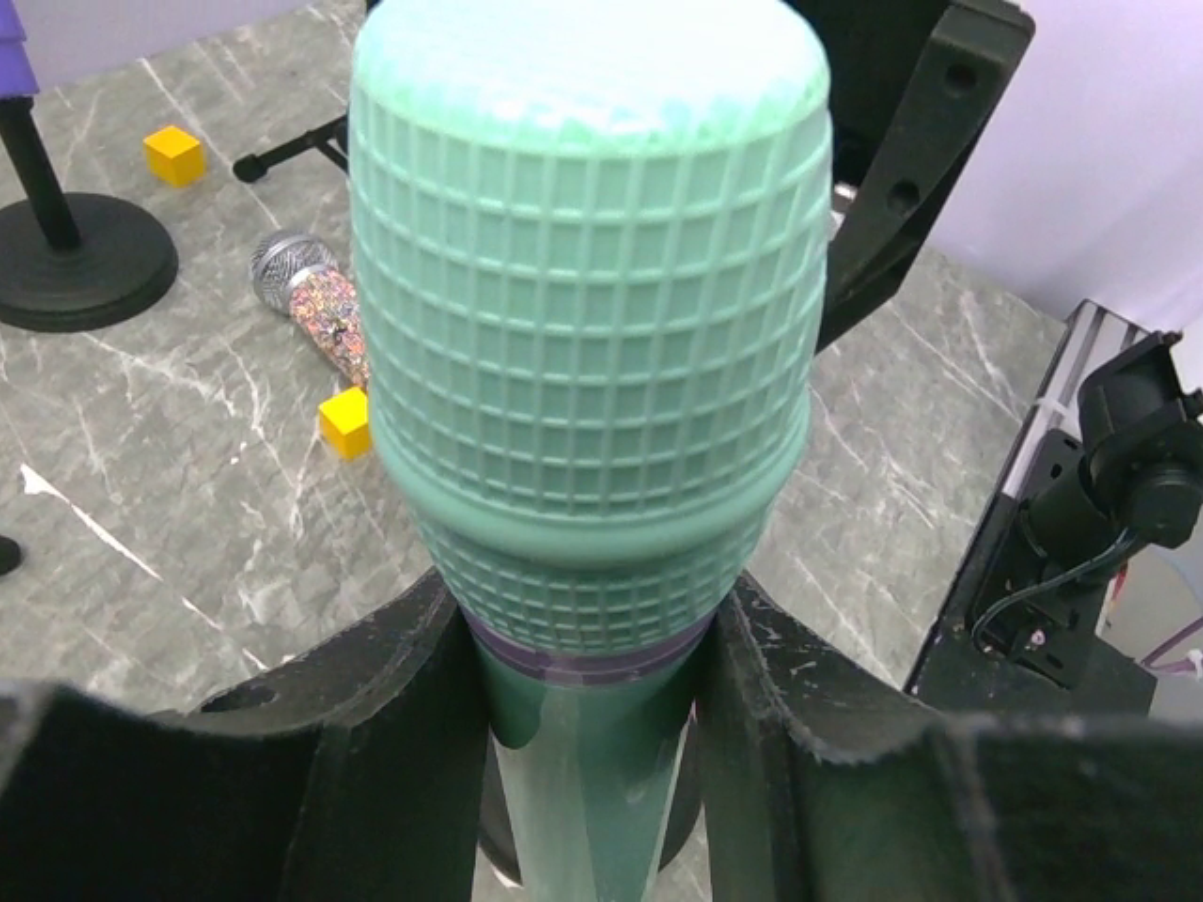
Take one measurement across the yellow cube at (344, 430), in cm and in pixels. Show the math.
Physical size ~ 3.7 cm
Opposite edges: (343, 392), (346, 459)
Size in pixels = sqrt((346 - 343)**2 + (459 - 392)**2) = 67 px
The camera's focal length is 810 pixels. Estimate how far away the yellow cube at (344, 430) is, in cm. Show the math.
Distance = focal length * physical size / size in pixels = 810 * 3.7 / 67 = 44.7 cm
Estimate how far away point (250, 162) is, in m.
0.554
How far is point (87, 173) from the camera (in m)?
0.538
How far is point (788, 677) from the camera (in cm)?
8.5
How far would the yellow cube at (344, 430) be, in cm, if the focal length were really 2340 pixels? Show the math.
Distance = focal length * physical size / size in pixels = 2340 * 3.7 / 67 = 129.2 cm
